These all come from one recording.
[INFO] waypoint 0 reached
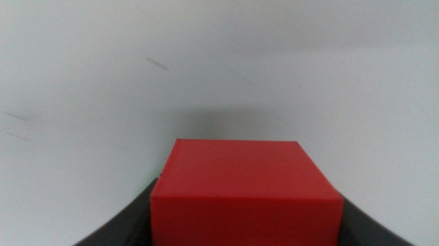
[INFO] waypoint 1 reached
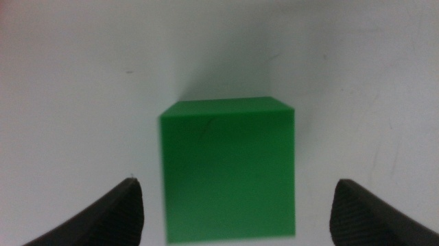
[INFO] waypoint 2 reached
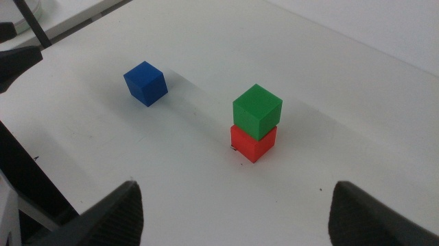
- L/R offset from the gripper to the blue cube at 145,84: 132 millimetres to the left
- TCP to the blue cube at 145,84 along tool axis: 418 millimetres
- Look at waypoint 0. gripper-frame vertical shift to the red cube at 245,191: 24 millimetres up
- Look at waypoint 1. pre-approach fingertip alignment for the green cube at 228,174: 2 millimetres to the left and 13 millimetres up
